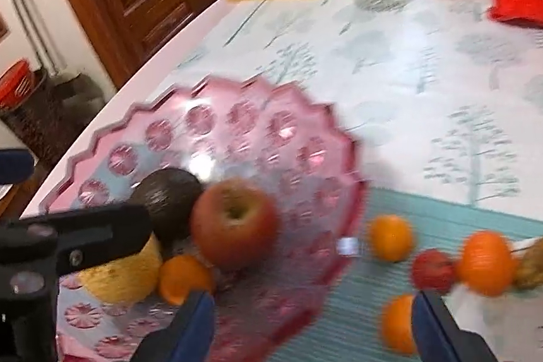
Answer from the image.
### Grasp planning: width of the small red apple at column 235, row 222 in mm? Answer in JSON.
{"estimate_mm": 63}

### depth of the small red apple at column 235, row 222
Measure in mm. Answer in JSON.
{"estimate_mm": 255}

